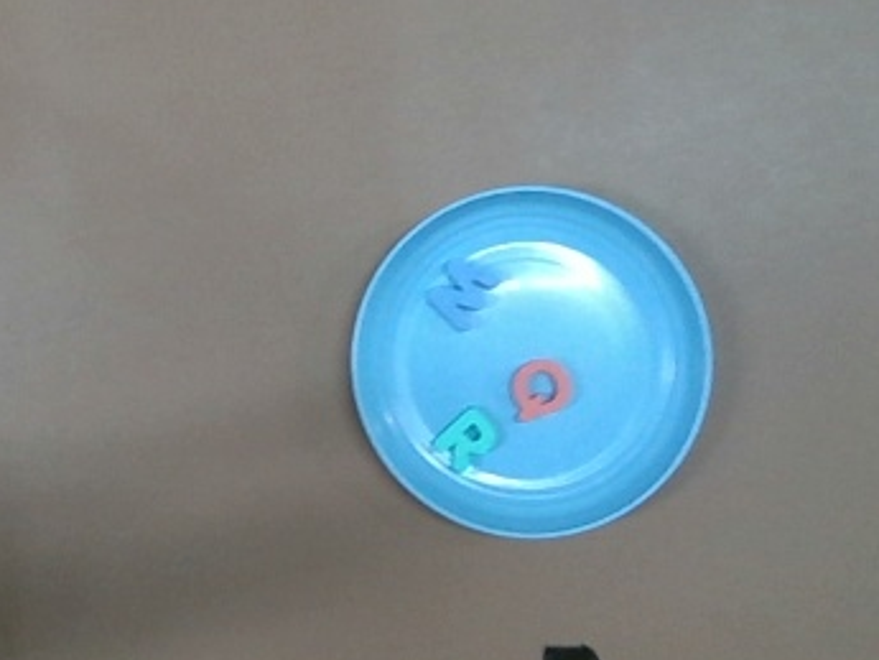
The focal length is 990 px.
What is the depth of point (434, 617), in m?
0.592
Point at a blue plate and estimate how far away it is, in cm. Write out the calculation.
Pixel: (533, 340)
Edge pixels: (352, 361), (712, 361)
Apparent size = 712 - 352 = 360 px
Real size ~ 19.9 cm
Depth = focal length * real size / apparent size = 990 * 19.9 / 360 = 54.7 cm
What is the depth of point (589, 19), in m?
0.563
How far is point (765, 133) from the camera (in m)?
0.549
